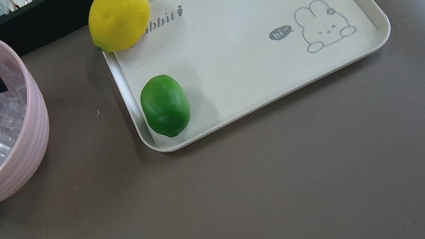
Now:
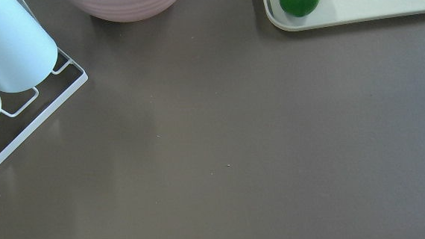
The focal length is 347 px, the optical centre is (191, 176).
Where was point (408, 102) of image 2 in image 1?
[325, 193]
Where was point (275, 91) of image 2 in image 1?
[174, 224]
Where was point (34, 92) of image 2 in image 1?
out of view
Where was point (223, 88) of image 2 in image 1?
[118, 237]
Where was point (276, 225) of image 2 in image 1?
out of view
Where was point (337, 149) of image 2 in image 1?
out of view
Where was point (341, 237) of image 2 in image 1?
out of view
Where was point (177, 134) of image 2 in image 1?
out of view
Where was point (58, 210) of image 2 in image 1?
out of view
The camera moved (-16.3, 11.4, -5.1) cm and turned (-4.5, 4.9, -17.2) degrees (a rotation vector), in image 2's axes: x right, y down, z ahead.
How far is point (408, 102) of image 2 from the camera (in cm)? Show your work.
In image 1: (325, 193)
Lens distortion: small
Without the rotation = (325, 193) rotated by (4.5, -4.9, 17.2) degrees = (285, 199)
Disparity in x = 285 - 408 = -123 px
Pixels from centre = 285 - 191 = 94 px
Depth = (focal length · move right - pixels from centre · move ahead) / disparity = (347 · (-16.3) - 94 · (-5.1)) / (-123) = (-5656.1 - (-479.4)) / (-123) = -5176.7 / (-123) = 42.1 cm
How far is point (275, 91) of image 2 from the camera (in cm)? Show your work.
In image 1: (174, 224)
Lens distortion: small
Without the rotation = (174, 224) rotated by (4.5, -4.9, 17.2) degrees = (135, 186)
Disparity in x = 135 - 275 = -140 px
Pixels from centre = 135 - 191 = -56 px
Depth = (focal length · move right - pixels from centre · move ahead) / disparity = (347 · (-16.3) - (-56) · (-5.1)) / (-140) = (-5656.1 - 285.6) / (-140) = -5941.7 / (-140) = 42.4 cm
